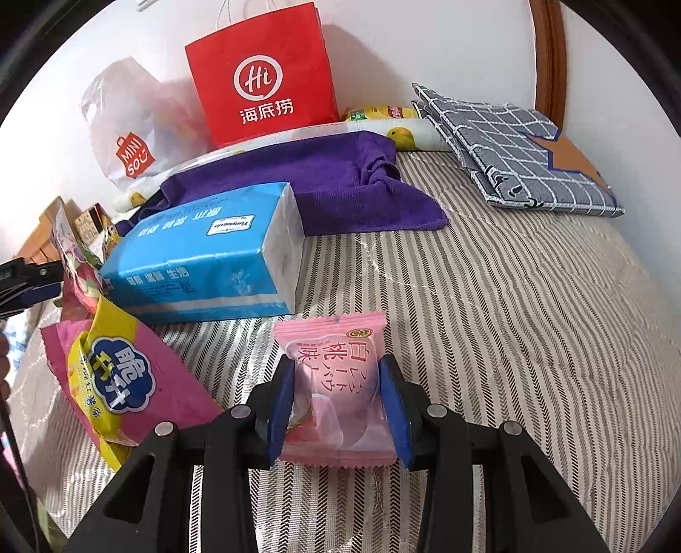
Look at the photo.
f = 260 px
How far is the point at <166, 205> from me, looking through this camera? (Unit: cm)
Approximately 32 centimetres.

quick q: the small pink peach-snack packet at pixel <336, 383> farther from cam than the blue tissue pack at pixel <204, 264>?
No.

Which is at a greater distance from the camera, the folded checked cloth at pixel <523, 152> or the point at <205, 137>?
The point at <205, 137>.

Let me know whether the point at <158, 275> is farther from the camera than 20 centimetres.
No.

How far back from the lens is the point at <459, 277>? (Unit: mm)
Approximately 163 millimetres.

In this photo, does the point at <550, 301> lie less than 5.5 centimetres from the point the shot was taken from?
No.

